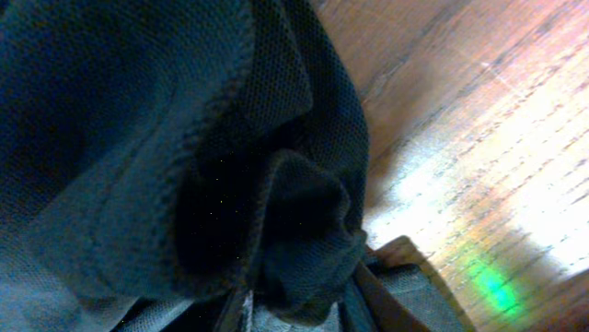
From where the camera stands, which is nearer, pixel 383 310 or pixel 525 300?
pixel 383 310

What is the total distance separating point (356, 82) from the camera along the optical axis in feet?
0.232

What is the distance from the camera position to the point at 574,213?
0.277 feet

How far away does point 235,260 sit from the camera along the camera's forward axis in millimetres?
67

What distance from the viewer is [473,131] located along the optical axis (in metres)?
0.075

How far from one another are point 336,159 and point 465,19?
0.041 m

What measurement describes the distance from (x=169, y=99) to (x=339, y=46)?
1.51 inches

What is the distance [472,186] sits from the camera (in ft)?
0.269

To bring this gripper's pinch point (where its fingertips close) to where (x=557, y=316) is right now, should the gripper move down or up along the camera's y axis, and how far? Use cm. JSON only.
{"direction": "down", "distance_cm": 1.8}

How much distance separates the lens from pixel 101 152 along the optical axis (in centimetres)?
6.8

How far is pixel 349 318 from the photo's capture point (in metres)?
0.068

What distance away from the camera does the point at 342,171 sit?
0.246 feet

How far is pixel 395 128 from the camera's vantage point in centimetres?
7.5

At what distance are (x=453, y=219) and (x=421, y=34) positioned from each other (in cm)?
5.3

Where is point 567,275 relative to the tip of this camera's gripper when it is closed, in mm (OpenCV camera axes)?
(89, 1, 0)

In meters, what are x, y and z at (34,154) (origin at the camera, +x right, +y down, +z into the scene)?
(-0.057, -0.002, 0.066)

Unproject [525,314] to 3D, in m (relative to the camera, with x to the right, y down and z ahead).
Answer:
(0.082, 0.053, 0.104)

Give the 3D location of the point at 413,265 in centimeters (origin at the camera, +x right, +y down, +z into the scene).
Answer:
(3.9, 3.2, 9.5)

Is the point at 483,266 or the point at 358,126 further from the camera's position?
the point at 483,266

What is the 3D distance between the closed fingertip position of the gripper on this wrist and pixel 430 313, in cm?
5.2

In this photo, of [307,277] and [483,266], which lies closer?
[307,277]

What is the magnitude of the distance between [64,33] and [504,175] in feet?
0.350

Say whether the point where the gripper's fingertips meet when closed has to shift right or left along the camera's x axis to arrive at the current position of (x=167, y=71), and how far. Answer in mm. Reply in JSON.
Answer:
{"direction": "left", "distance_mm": 24}

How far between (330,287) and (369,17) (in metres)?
0.062

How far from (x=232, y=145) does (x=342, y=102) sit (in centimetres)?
2.7
